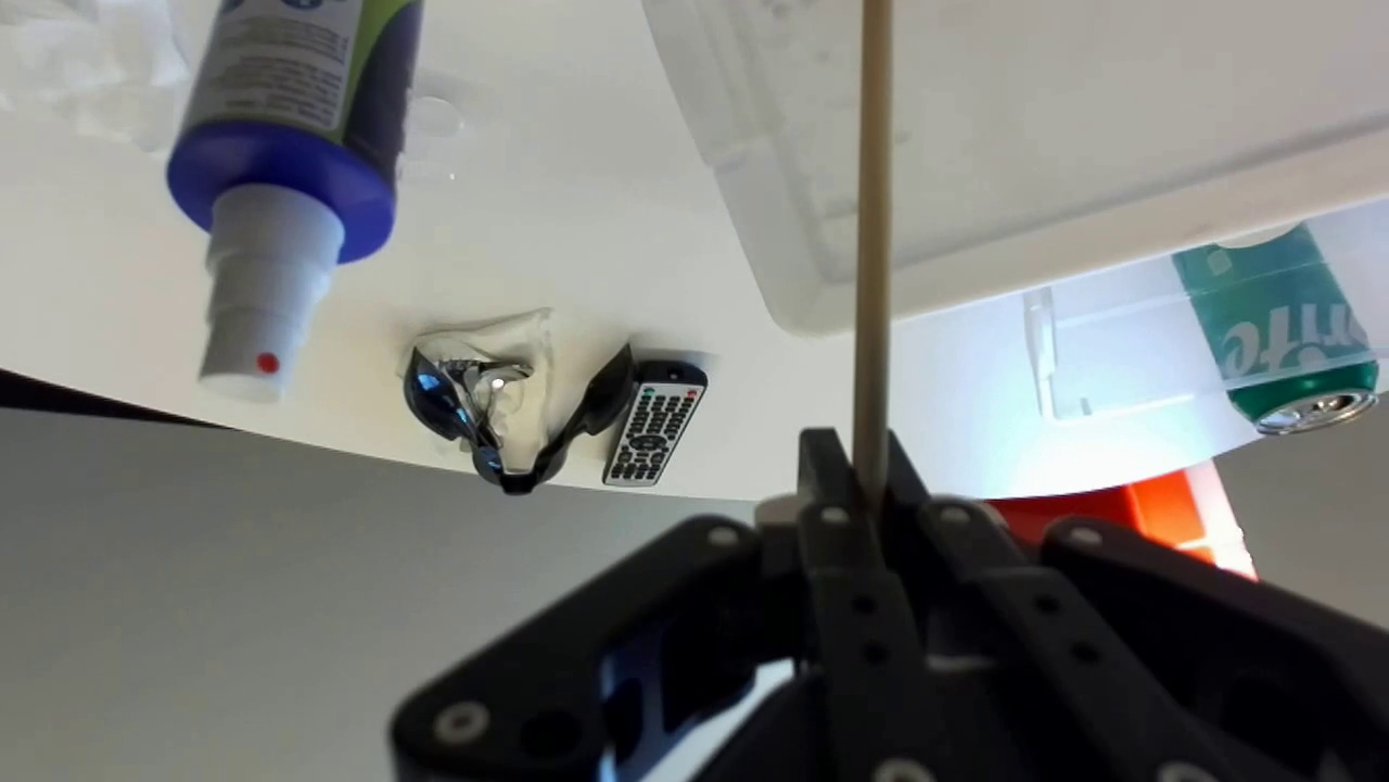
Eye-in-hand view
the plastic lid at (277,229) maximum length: 5.0 cm.
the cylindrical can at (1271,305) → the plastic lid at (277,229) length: 45.1 cm.
